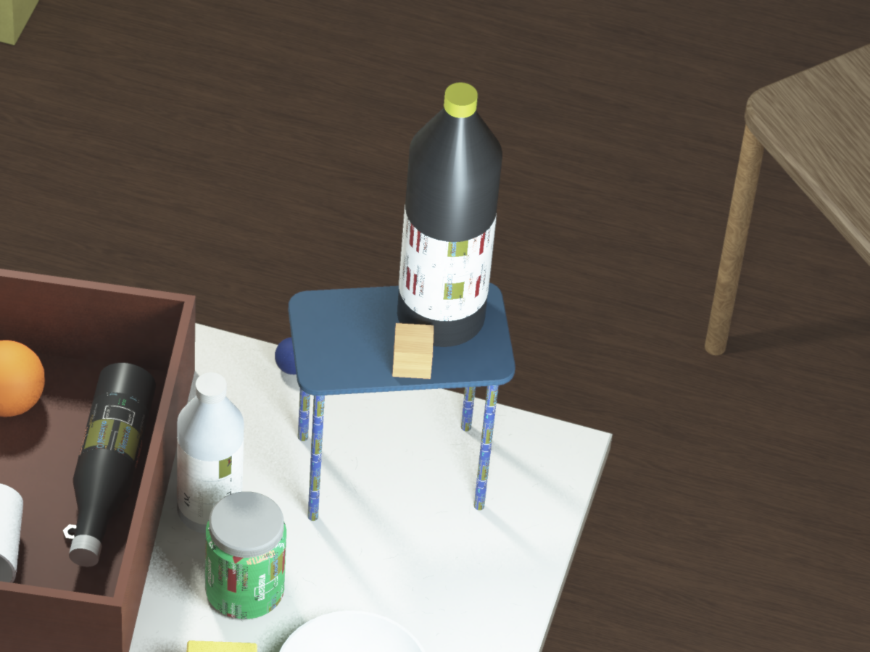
Tell me how far it is between the bottle at (109, 454) and point (779, 381). Report lengths in meters.
approximately 1.3 m
Distance between the jar at (245, 555) and point (859, 28) please
Report lengths in meters.
approximately 1.9 m
How far from the camera would you say the bottle at (109, 454) is in meters?
approximately 3.4 m
For this image, determine the depth of the jar at (245, 555). Report lengths in meters.
approximately 3.3 m
Find the distance between point (50, 265) and point (120, 473). Report lengths in meters.
approximately 1.2 m
Tell me the distance from the viewpoint to point (573, 384). Report lengths in meters.
approximately 4.4 m
Could you tell me how far apart point (239, 490) and point (332, 390) really are in meters?
approximately 0.2 m
